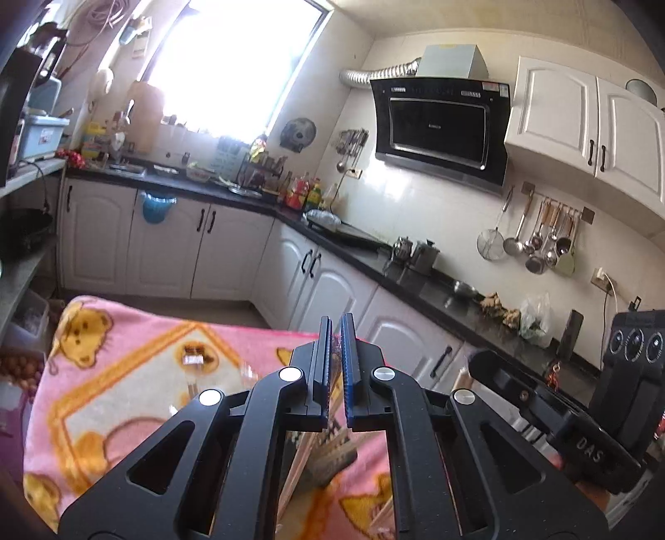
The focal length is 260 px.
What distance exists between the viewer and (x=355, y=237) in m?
1.277

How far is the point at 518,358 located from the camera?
1.853 feet

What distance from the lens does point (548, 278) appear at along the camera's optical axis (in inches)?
35.54

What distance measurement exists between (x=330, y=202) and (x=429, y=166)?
0.770 m

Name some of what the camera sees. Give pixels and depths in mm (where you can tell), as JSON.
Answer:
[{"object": "pink bear blanket", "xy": [125, 374], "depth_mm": 297}, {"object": "wall rail", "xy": [558, 205]}, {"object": "black L-shaped counter", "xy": [416, 283]}]

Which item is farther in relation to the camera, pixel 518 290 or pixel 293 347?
pixel 518 290

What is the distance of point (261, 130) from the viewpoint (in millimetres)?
1747

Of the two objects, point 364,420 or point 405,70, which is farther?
point 405,70

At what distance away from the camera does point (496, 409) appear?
58.1cm

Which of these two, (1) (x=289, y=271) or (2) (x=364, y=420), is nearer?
(2) (x=364, y=420)

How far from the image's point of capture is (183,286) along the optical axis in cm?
130.0

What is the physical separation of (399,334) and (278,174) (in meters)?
1.492

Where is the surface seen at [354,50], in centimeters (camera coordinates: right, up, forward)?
(21.2, 201.9, 177.7)

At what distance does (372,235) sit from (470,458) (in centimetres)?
167.2

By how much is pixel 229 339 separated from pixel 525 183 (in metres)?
1.446

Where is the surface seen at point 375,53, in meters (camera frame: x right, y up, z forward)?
(0.408, 2.014, 1.796)

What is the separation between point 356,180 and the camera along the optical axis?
71.75 inches

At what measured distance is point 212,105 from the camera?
4.693 feet
